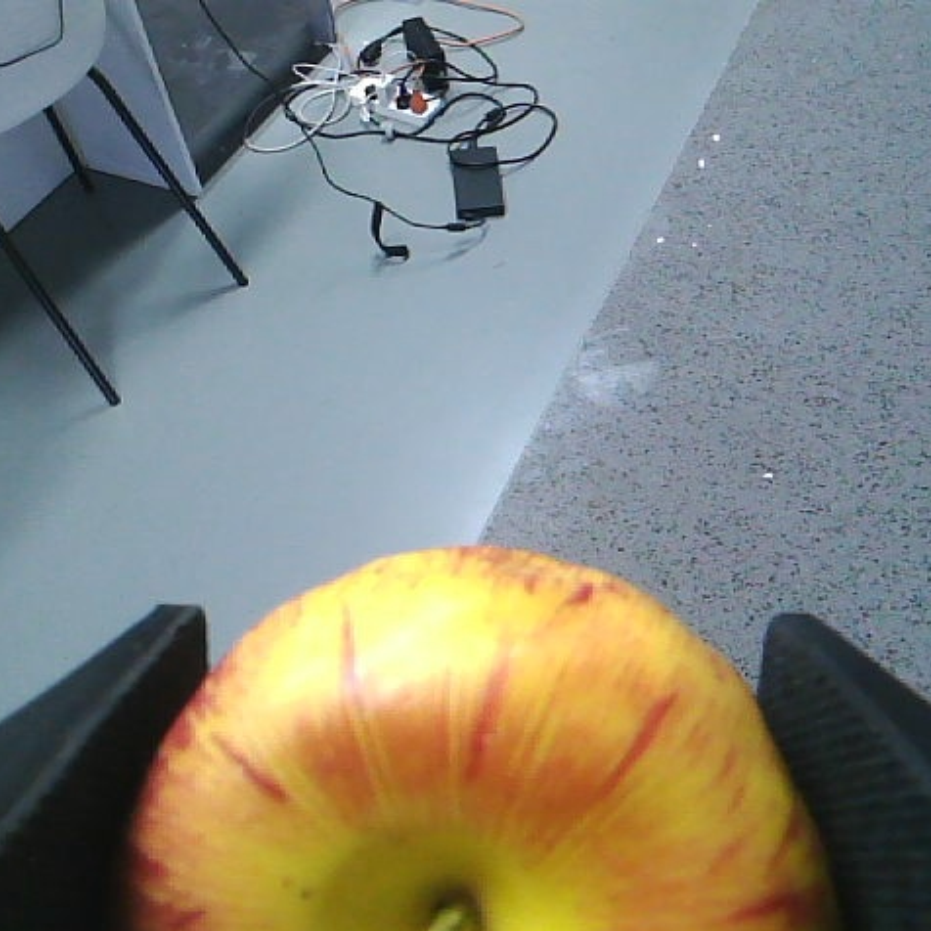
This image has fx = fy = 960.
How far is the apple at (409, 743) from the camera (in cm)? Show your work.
Actual span: about 6.0 cm
Opposite edges: (163, 743), (771, 743)
Apparent span = 771 - 163 = 608 px
Depth = focal length * actual span / apparent span = 960 * 6.0 / 608 = 9.5 cm
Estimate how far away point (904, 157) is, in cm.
68.9
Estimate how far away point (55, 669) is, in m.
1.426
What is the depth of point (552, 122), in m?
2.173
